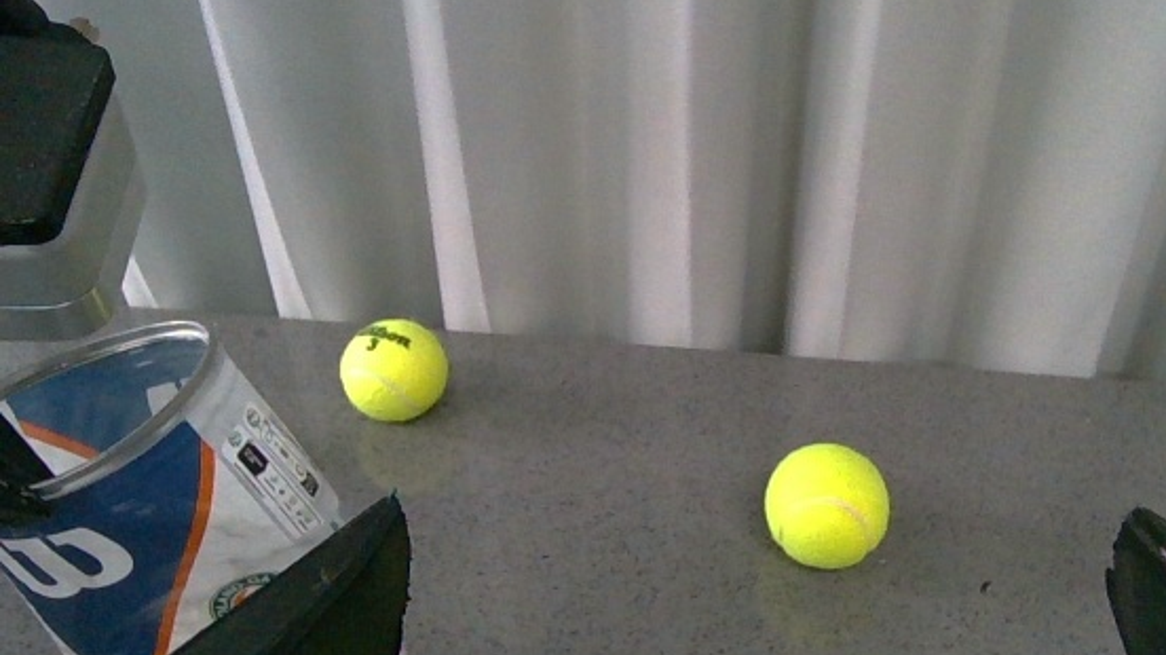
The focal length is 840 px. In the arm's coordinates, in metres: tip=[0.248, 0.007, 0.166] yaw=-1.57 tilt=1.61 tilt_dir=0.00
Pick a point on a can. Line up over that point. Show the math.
Can: at (159, 497)
Spot straight below the gripper: below the picture
Error right in the picture ≈ -0.138 m
Error up in the picture ≈ 0.088 m
Picture right, in the arm's axes = (cos(yaw), sin(yaw)) = (cos(-1.57), sin(-1.57)) = (0.001, -1.000)
Picture up, in the arm's axes = (-sin(yaw), cos(yaw)) = (1.000, 0.001)
Move = error right · picture right + error up · picture up = -0.138 · (0.001, -1.000) + 0.088 · (1.000, 0.001) = (0.088, 0.138) m
New position = tip + move = (0.248, 0.007) + (0.088, 0.138) = (0.336, 0.145) m
Distance to move = √(0.088² + 0.138²) = 0.164 m
Already lined up (within 0.02 m)? 0.164 ≥ 0.02, so no
